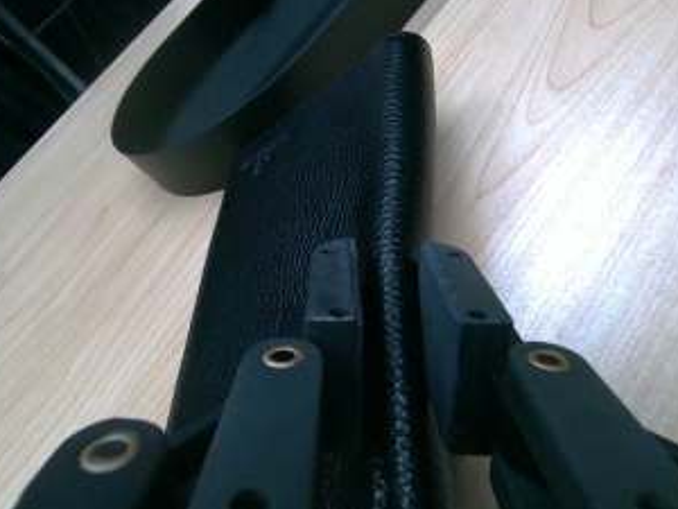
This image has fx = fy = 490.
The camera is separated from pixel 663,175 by 12.6 cm.
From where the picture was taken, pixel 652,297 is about 11.2 cm away.
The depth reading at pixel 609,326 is 11.3 cm.
